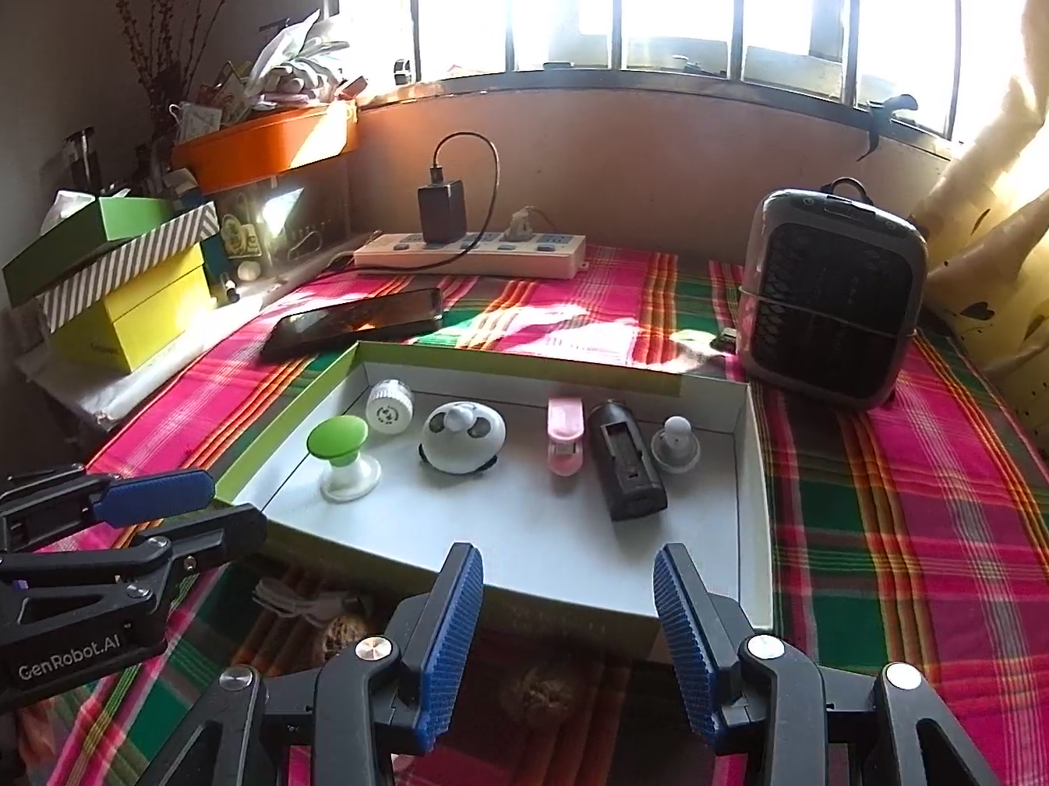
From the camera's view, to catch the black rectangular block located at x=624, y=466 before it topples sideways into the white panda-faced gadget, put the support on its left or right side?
left

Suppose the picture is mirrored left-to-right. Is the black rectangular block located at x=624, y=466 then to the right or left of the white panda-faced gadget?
left

